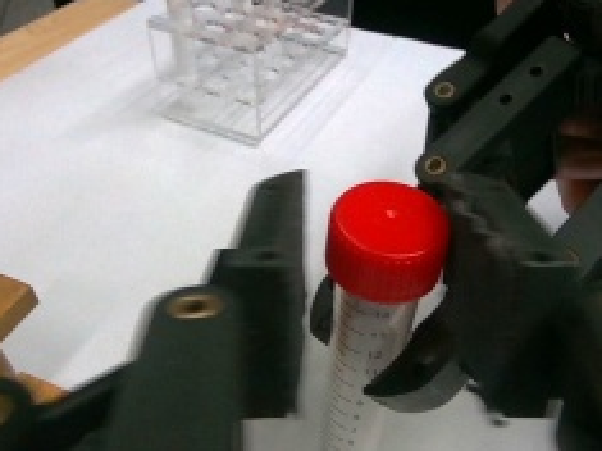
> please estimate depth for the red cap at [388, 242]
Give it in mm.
roughly 86 mm
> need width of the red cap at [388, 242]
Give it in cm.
roughly 1.9 cm
